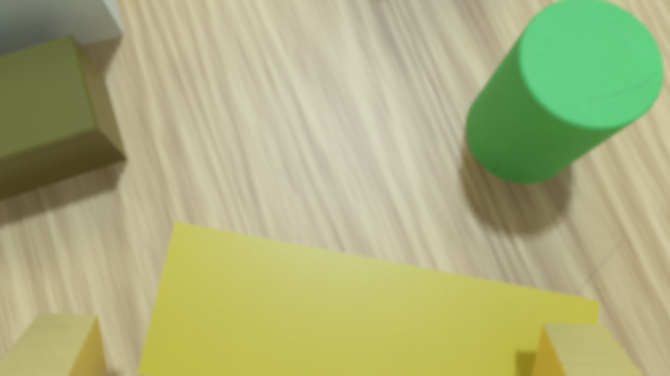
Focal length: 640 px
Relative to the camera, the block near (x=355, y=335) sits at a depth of 11.4cm.
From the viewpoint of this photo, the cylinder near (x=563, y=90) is 10.5cm away.
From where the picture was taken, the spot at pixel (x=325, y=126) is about 14.0cm away.
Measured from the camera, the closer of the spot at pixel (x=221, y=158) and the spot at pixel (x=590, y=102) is the spot at pixel (x=590, y=102).
